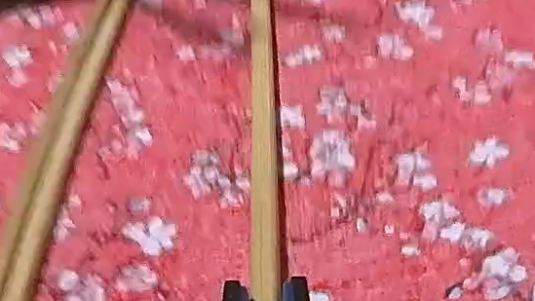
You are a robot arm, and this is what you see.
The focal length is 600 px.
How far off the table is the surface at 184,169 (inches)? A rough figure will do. Its height is 0 inches.
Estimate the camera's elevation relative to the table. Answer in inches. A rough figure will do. The camera is at 5 inches.
